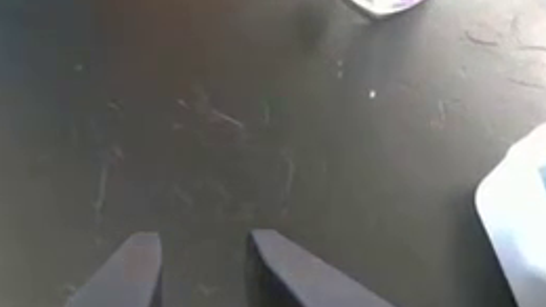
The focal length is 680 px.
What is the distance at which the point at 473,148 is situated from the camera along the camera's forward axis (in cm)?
45.0

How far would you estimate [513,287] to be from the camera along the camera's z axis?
413 mm

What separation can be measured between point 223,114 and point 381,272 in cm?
12.8

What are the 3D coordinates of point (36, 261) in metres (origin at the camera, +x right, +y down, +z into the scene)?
(-0.127, 0.058, 0.352)

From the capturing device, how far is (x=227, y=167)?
40.1 cm

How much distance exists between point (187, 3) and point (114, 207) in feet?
0.473

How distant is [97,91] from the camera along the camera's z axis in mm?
397

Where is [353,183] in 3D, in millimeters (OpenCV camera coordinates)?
(45, 18, 419)

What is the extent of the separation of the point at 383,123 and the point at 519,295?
0.407 ft

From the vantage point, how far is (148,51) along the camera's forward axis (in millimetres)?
416

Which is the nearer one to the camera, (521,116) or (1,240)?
(1,240)

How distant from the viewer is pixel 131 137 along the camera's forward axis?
0.393m

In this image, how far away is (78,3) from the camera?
41.6cm

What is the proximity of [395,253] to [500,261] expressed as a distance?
62 mm

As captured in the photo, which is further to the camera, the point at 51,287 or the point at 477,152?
the point at 477,152

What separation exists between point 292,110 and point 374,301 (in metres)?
0.346

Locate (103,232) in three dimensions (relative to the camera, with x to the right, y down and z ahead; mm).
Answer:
(-94, 43, 368)

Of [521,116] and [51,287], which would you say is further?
[521,116]

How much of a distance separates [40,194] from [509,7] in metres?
0.339

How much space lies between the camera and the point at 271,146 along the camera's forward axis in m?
0.414

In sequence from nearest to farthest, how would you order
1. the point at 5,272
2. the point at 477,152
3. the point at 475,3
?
1. the point at 5,272
2. the point at 477,152
3. the point at 475,3

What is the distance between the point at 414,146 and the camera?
0.439 metres

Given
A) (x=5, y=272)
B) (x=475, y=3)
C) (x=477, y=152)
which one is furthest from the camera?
(x=475, y=3)
